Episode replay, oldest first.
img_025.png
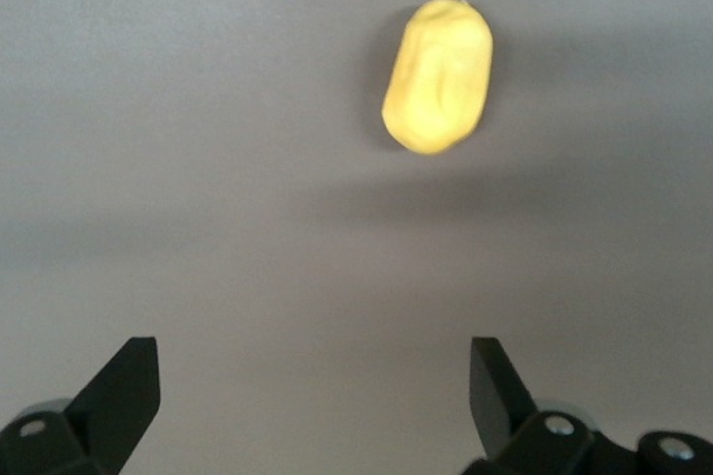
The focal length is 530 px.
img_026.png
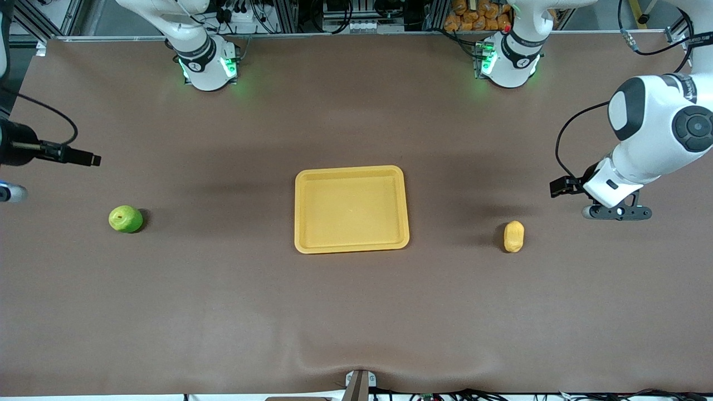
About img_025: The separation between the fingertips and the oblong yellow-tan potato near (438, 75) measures 19.2 centimetres.
